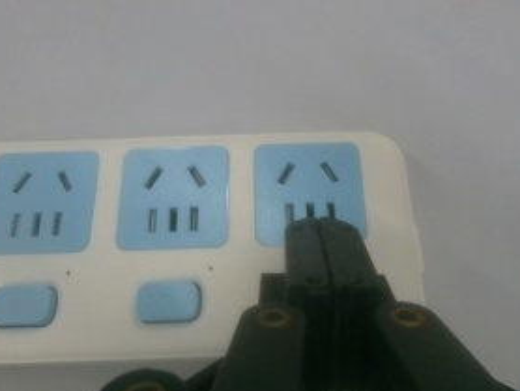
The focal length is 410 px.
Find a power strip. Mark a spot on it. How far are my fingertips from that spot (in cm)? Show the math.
Where the fingertips would meet: pixel (313, 248), depth ≈ 11.2 cm
Power strip: pixel (146, 244), depth ≈ 12.3 cm
Ahead = object depth − fingertip depth = 12.3 − 11.2 = 1.1 cm
Right of the fingertips ≈ -5.0 cm
Down from the fingertips ≈ -0.1 cm
Total distance = √(ahead² + right² + down²) = √(1.1² + (-5.0)² + (-0.1)²) = 5.1 cm
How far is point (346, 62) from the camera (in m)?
0.181
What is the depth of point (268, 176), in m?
0.130
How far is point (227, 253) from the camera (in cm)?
12.2
